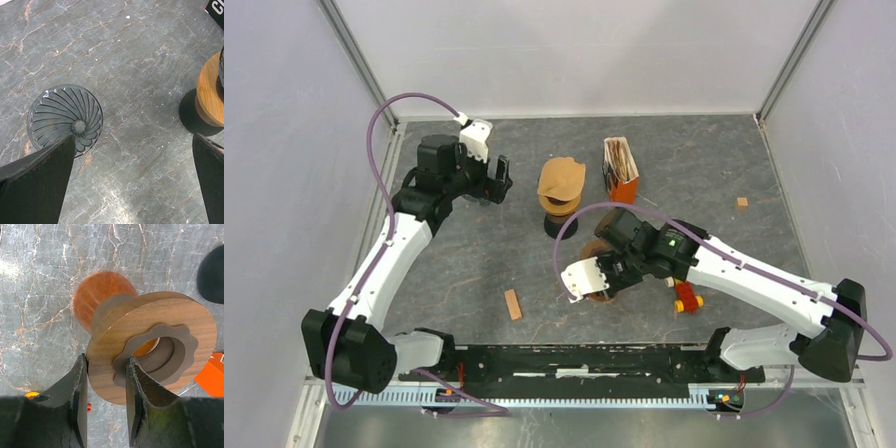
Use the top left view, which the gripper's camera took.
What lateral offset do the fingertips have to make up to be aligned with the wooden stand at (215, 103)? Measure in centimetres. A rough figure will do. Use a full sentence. Measured sideways from the fingers, the position of the wooden stand at (215, 103) is 9 cm right.
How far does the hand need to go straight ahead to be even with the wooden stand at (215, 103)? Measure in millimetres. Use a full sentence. The approach-axis offset between the TCP and the wooden stand at (215, 103) is 76 mm.
